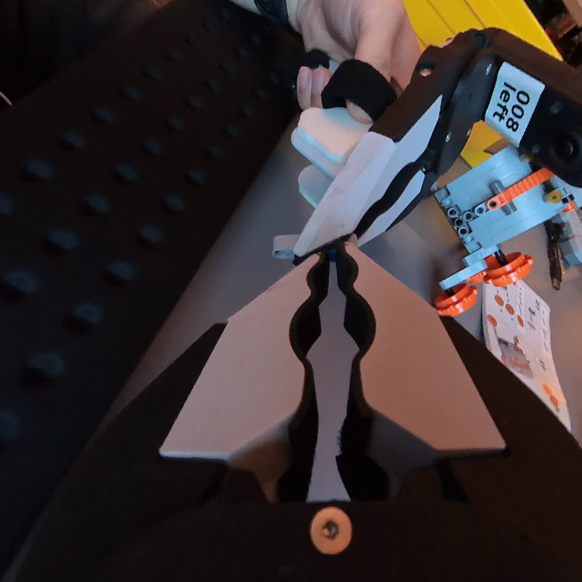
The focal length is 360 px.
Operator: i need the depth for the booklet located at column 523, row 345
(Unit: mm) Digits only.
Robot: 340
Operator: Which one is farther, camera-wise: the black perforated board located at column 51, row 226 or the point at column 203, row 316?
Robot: point at column 203, row 316
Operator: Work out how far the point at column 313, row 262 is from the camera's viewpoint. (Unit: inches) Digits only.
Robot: 4.8
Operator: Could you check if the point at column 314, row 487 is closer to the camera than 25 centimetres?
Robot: yep
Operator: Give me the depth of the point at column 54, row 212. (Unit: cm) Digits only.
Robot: 15.6
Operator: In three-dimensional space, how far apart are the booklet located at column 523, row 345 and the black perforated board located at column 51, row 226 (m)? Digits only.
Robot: 0.392
